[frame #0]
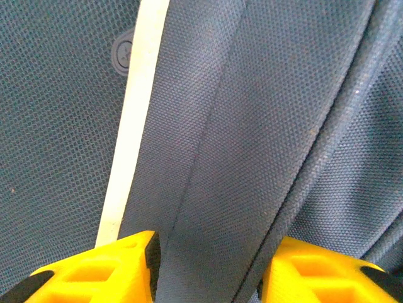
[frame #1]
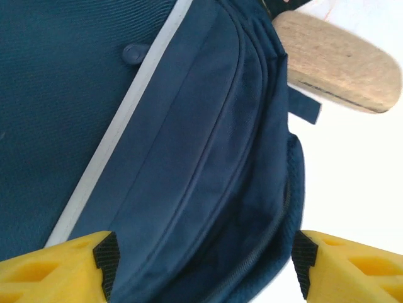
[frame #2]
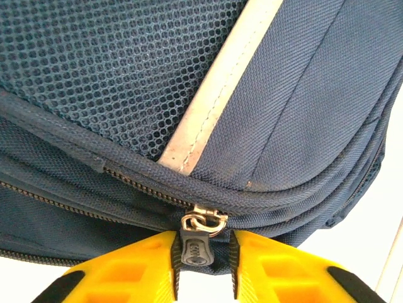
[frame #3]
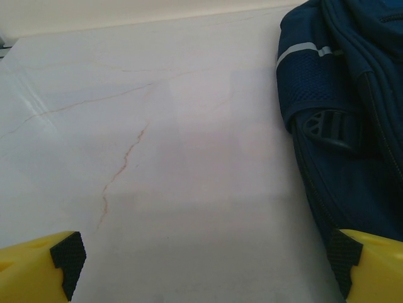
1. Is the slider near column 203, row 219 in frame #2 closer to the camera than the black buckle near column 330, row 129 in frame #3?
yes
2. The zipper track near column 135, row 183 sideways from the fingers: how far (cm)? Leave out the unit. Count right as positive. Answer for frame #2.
-2.3
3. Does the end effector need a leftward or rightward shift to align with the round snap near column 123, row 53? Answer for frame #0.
left
